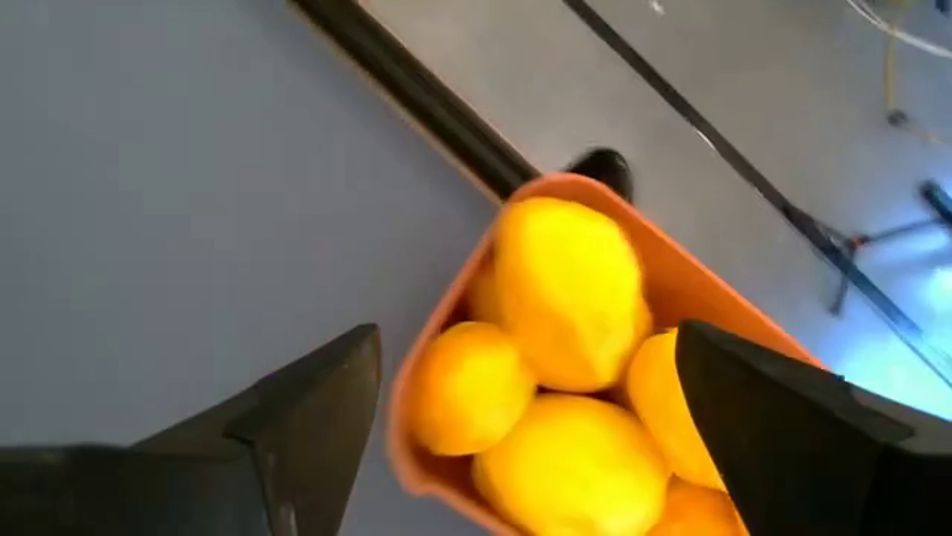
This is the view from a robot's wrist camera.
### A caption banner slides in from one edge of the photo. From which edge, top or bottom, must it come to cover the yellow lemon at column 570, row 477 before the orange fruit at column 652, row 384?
Bottom

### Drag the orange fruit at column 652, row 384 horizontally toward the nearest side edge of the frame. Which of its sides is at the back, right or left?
Left

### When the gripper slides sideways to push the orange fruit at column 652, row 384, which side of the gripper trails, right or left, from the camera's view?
Left

